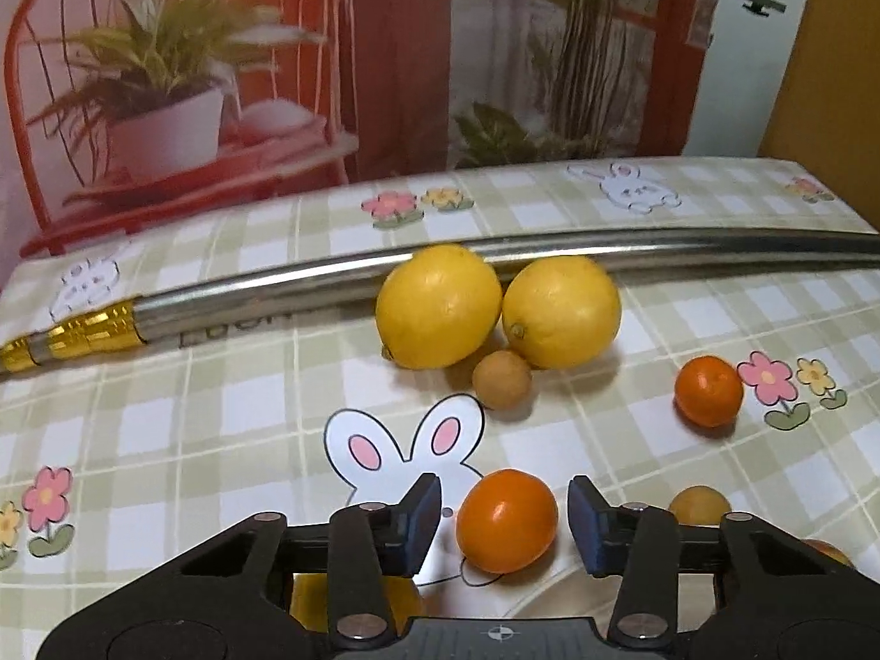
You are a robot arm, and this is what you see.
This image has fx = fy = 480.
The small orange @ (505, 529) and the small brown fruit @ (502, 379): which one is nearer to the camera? the small orange
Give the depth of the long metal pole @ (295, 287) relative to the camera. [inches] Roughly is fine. 9 inches
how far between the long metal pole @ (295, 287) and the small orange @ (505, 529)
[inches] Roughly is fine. 7 inches
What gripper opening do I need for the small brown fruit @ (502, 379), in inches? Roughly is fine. 1 inch
